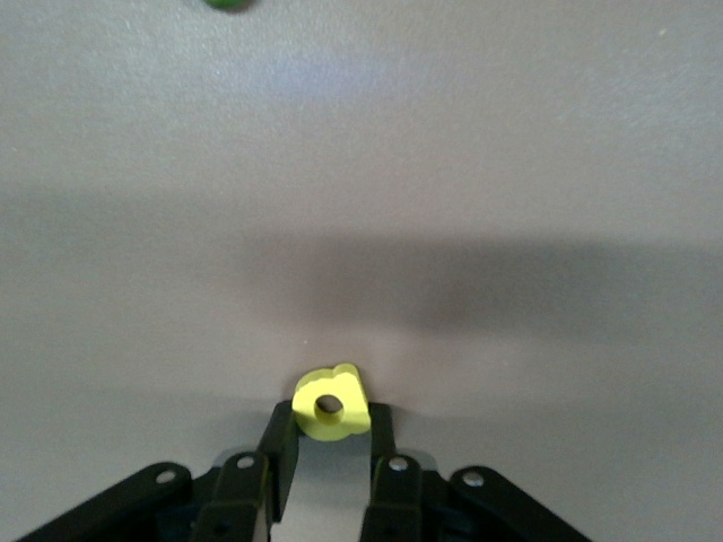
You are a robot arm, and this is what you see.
the spot at pixel 159,480/the yellow looped letter near 332,402 farther from lens:
The yellow looped letter near 332,402
camera depth of the spot at pixel 524,392:
15 cm
spatial distance the spot at pixel 524,392 to the yellow looped letter near 332,402:
7 cm
